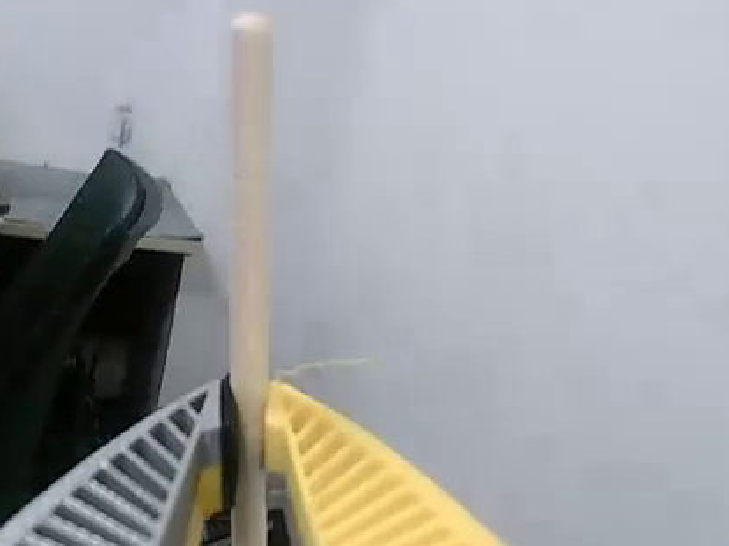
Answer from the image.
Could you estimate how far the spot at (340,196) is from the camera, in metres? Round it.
1.51 metres.

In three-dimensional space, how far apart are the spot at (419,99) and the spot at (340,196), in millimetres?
267 millimetres.

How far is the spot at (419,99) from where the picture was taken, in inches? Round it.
52 inches.

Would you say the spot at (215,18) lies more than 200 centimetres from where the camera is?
No.

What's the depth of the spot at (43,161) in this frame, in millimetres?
1636 millimetres.

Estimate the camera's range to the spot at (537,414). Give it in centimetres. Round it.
101 centimetres.

